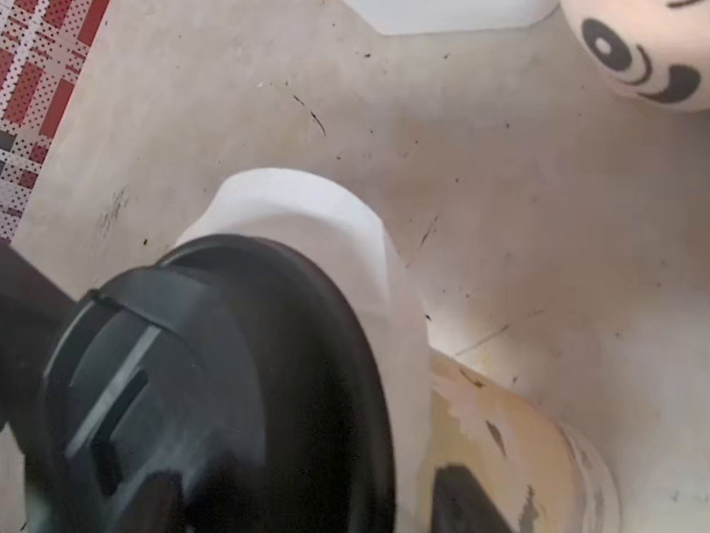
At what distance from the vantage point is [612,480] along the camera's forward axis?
235 mm

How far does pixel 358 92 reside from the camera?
1.164ft

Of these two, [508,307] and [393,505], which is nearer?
[393,505]

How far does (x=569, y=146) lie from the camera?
0.273 meters

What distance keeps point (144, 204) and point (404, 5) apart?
26.4 cm

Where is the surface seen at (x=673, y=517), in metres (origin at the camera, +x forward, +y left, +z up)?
(0.226, -0.108, -0.078)

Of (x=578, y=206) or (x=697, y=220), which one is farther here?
(x=578, y=206)

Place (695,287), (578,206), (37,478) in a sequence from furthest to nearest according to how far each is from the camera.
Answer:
(578,206), (695,287), (37,478)

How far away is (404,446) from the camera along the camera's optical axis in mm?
109

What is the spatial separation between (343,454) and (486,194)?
212 millimetres

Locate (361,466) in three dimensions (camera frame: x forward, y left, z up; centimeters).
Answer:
(9.9, 0.0, -2.9)

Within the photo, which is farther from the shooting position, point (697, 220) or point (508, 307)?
point (508, 307)

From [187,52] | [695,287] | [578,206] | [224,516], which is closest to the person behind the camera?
[224,516]

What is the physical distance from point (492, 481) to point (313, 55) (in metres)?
0.302

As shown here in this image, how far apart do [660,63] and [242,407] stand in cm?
18.3

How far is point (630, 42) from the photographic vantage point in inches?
7.92

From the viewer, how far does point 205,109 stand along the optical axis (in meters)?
0.443

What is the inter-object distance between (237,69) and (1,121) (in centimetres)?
37.1

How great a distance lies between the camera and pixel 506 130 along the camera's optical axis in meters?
0.293

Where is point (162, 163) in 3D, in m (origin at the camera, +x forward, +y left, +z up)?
(0.461, 0.158, 0.080)

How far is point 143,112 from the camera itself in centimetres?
50.0

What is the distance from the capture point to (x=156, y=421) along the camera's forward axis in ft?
0.355
